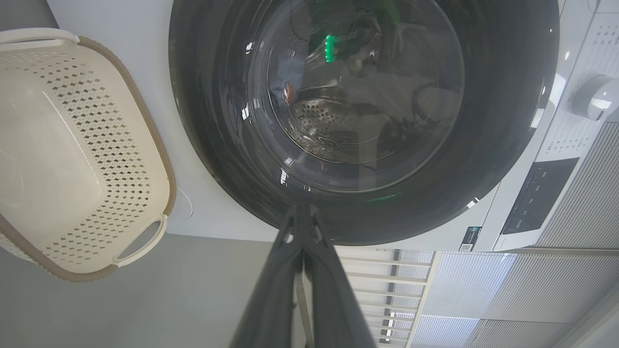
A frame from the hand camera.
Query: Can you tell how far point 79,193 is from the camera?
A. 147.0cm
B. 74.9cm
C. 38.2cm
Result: C. 38.2cm
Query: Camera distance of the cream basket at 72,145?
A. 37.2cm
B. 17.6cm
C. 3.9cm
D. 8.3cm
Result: A. 37.2cm
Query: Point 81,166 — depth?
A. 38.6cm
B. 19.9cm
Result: A. 38.6cm
